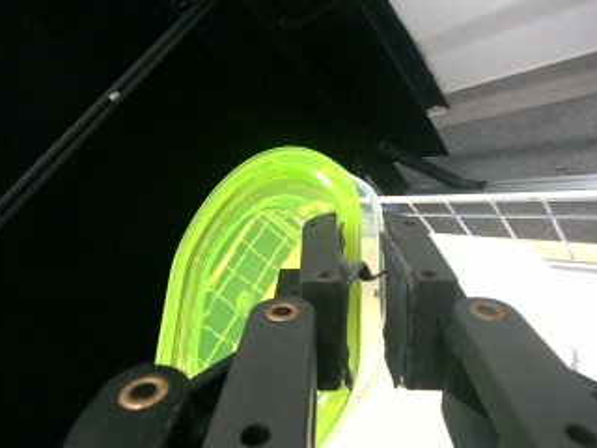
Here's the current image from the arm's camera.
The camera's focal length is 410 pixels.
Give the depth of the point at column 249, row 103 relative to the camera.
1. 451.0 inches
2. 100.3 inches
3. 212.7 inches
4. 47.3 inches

4

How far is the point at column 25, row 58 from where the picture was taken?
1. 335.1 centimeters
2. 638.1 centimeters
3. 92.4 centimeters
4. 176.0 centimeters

3

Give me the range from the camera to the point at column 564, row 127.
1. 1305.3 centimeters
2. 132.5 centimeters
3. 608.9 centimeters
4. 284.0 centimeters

2

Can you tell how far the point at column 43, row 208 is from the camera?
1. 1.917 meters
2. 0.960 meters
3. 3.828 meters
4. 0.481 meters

2

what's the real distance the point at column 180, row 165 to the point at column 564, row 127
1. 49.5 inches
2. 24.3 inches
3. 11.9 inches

1

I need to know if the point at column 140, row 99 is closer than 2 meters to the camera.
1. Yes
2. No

1

